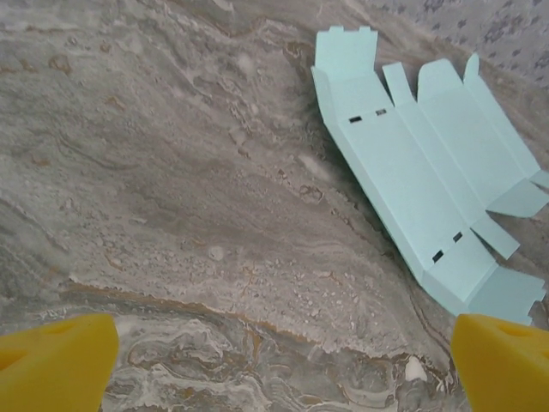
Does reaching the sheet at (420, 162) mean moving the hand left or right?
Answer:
The lateral correction needed for the sheet at (420, 162) is to the right.
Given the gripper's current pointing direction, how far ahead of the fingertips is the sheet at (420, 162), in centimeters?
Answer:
Moving straight along its axis, the tool tip reaches the level of the sheet at (420, 162) after 26.8 cm.
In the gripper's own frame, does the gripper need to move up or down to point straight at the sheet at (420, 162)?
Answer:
In the end effector's frame, pointing straight at the sheet at (420, 162) requires the gripper to move down.
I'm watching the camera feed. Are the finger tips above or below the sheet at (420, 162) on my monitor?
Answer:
The finger tips appear below the sheet at (420, 162) in the photo.
